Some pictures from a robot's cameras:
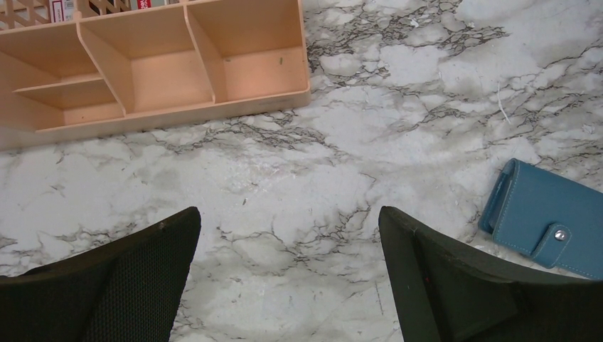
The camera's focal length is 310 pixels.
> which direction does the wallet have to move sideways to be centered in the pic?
left
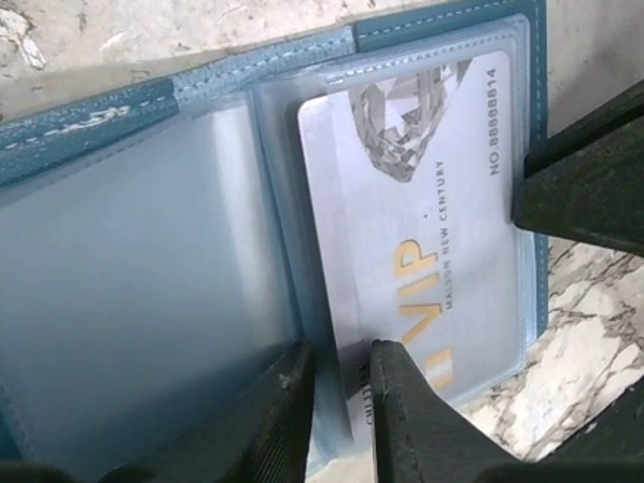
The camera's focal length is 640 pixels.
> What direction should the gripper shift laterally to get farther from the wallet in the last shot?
right
